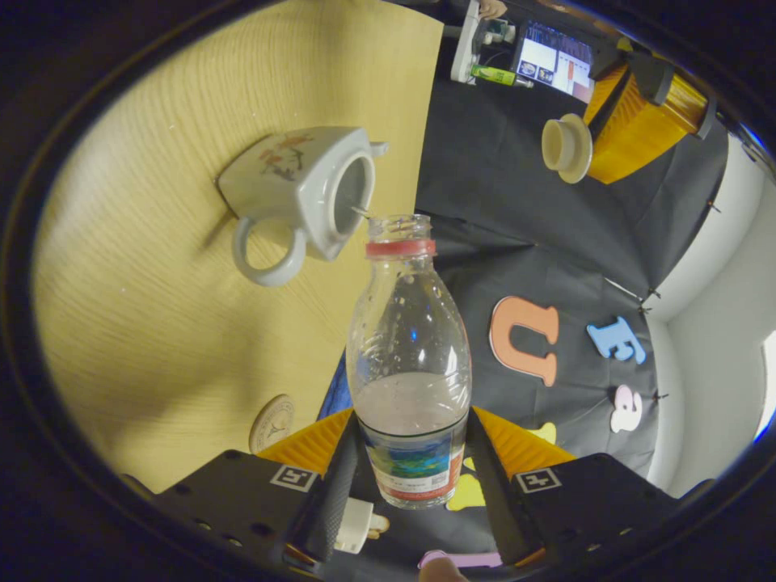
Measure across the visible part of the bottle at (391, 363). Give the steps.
Actual size ~ 5.3 cm
Opposite edges: (348, 368), (471, 356)
Apparent size = sqrt((471 - 348)**2 + (368 - 356)**2) = 124 px
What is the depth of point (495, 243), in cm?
81.7
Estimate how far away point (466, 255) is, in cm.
80.9
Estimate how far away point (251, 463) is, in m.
0.069
